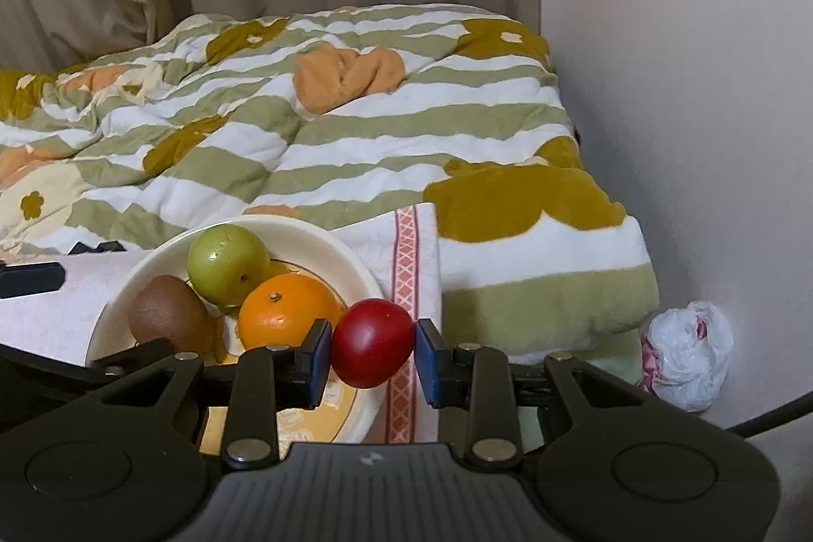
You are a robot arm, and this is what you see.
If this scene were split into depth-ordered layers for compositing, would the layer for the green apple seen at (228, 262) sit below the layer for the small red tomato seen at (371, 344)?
yes
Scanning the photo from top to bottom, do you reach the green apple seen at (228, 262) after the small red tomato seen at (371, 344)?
no
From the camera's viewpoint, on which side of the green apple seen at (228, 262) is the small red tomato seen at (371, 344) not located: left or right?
left
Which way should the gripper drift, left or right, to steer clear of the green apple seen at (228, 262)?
right
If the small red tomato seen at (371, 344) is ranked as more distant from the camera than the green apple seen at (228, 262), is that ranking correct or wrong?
wrong
